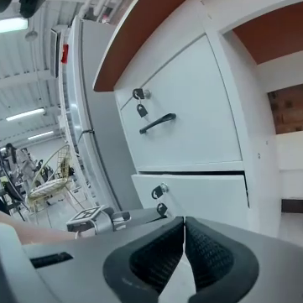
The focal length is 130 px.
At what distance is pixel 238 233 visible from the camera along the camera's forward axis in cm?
6.3

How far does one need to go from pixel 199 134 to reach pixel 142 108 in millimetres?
123

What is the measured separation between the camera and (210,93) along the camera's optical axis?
0.147 m

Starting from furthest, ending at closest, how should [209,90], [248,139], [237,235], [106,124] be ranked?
1. [106,124]
2. [209,90]
3. [248,139]
4. [237,235]

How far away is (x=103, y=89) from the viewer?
0.375 m

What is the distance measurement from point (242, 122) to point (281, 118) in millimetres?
532

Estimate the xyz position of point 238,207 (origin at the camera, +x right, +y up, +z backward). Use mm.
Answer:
(117, -79, -141)

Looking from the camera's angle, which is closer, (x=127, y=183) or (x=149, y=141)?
(x=149, y=141)

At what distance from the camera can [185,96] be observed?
181mm

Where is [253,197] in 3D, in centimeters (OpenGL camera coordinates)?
(12.9, -6.2, -12.7)

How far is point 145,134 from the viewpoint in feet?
0.978

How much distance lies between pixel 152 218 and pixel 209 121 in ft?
0.698

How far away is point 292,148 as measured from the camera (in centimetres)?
29.4

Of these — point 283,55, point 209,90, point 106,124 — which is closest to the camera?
point 209,90

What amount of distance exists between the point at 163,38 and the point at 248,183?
0.269 metres

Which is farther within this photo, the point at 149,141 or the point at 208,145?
the point at 149,141

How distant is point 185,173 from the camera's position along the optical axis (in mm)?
233

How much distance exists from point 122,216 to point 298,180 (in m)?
0.666

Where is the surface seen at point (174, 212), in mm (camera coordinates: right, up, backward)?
(46, -134, -259)

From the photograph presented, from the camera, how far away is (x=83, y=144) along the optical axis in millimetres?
693

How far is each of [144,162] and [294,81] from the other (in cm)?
60.3

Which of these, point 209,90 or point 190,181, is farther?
point 190,181

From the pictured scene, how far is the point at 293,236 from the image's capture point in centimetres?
25.0
